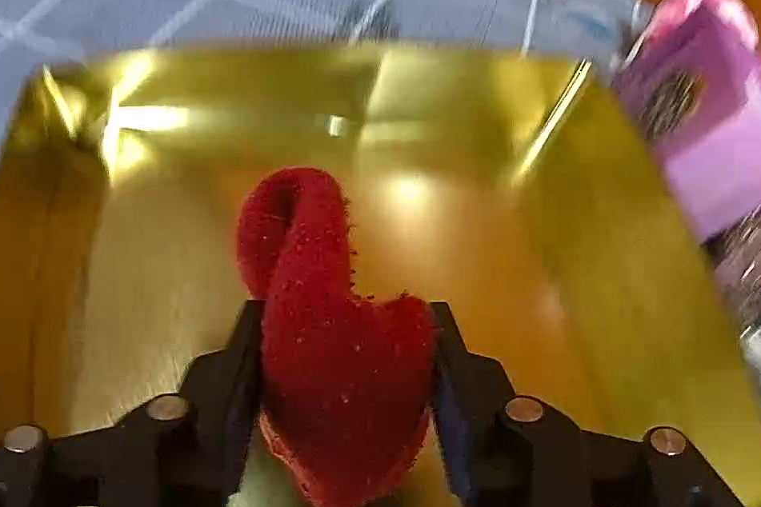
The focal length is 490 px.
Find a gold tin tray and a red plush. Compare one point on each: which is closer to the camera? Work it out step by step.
Gold tin tray: pixel (502, 188), depth ≈ 24.1 cm
Red plush: pixel (347, 365), depth ≈ 9.0 cm
Comparison: 9.0 < 24.1
Closer: red plush
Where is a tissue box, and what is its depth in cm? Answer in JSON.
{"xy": [698, 94], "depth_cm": 19.6}
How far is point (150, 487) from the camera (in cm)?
5.5
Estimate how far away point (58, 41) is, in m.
0.259
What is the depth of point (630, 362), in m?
0.187
